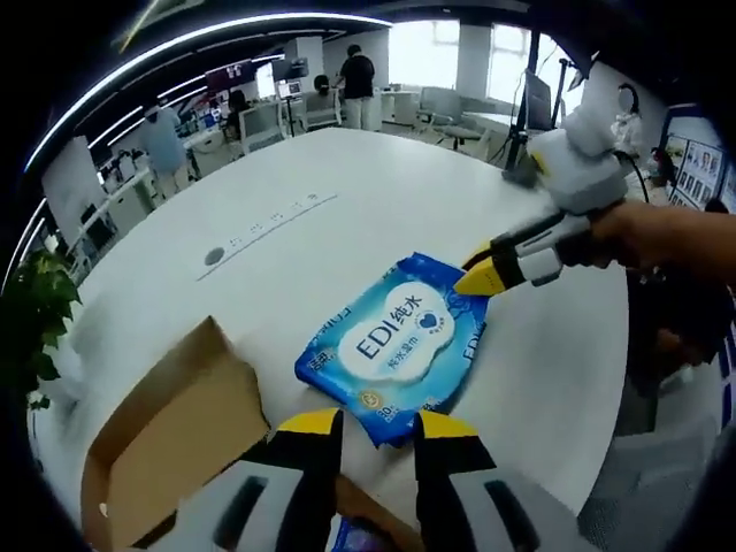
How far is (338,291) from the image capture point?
0.279m

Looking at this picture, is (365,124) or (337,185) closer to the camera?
(337,185)

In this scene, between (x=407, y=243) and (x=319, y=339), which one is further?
(x=407, y=243)

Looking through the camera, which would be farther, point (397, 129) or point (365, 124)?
point (397, 129)

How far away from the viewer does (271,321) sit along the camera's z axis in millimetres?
254

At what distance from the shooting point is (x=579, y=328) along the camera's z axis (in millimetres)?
240

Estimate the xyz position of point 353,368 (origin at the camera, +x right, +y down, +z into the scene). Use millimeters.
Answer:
(-20, 53, 183)

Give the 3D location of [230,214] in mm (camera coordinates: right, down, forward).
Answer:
(-309, -179, 411)

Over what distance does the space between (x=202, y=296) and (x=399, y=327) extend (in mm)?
280

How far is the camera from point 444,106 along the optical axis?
2.949 meters

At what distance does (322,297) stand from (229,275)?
15.7 cm

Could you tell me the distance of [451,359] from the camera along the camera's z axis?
0.184m

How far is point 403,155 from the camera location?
56.7 cm

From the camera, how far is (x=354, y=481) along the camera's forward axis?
6.20 inches

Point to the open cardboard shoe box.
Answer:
[171,444]

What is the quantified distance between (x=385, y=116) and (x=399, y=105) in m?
0.340

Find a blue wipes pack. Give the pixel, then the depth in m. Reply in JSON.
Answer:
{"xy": [391, 344], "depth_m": 0.194}

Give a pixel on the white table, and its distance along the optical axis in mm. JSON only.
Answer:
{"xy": [381, 184], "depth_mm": 448}

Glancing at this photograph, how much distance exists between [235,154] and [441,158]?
2402mm

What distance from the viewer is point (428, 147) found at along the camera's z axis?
62.7 cm

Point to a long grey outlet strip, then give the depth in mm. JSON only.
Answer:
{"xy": [283, 219], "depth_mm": 380}
